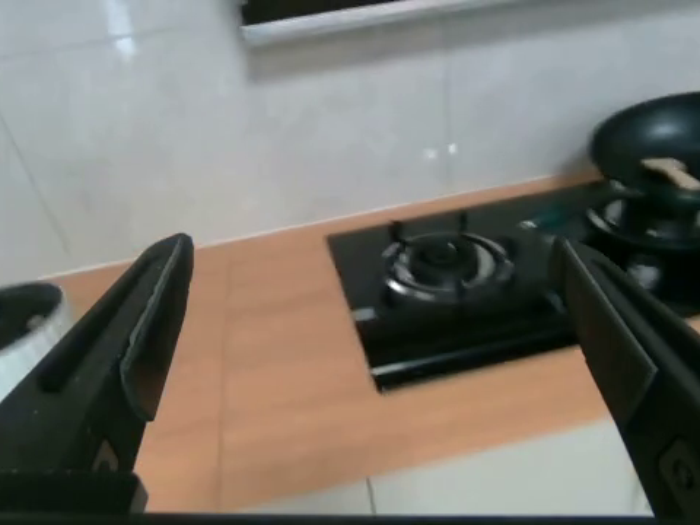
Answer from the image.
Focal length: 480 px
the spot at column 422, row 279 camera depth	29.1 in
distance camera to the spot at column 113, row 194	35.8 in
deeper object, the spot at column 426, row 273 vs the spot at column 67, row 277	the spot at column 67, row 277
